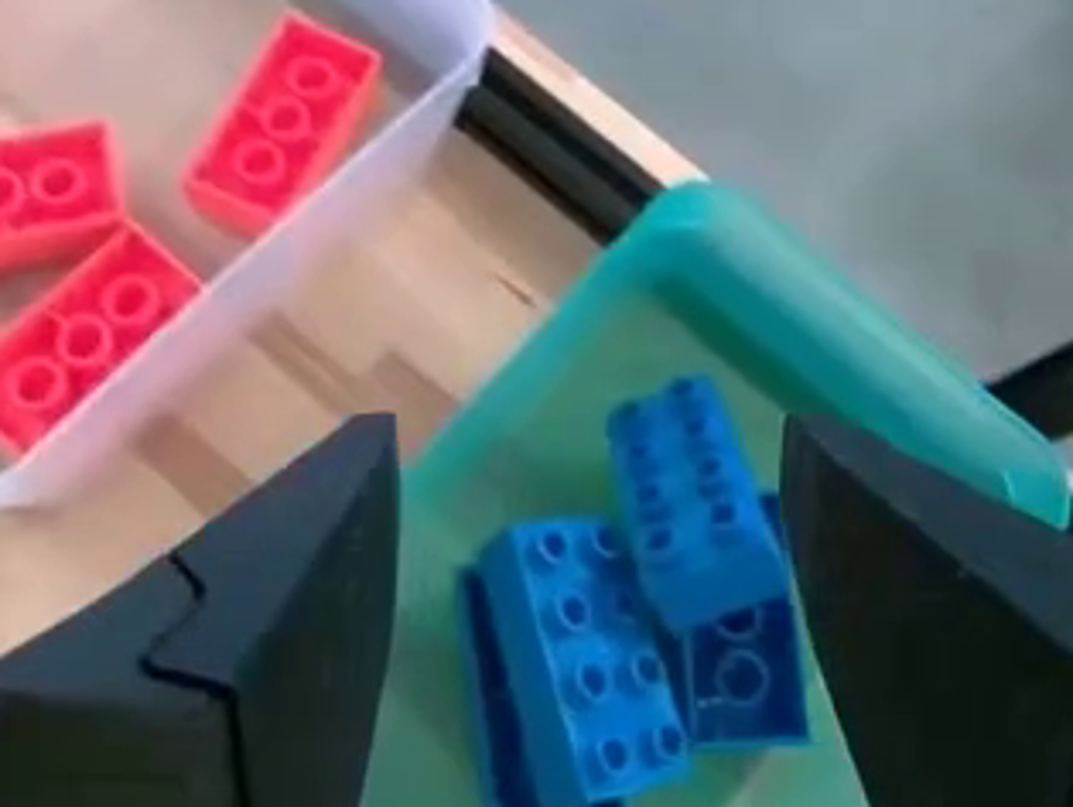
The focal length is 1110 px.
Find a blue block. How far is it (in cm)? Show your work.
Position in the image: (702, 538)
Edges: (630, 526), (755, 479)
Apparent size = √((755 - 630)² + (526 - 479)²) = 134 px
Real size ≈ 3.3 cm
Distance = focal length × real size / apparent size = 1110 × 3.3 / 134 = 27.3 cm
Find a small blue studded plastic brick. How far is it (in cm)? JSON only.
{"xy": [504, 771], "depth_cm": 26.4}
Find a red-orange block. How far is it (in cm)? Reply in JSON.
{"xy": [73, 336], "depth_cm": 29.5}
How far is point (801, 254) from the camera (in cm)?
29.2
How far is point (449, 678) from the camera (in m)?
0.294
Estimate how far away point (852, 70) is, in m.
1.475
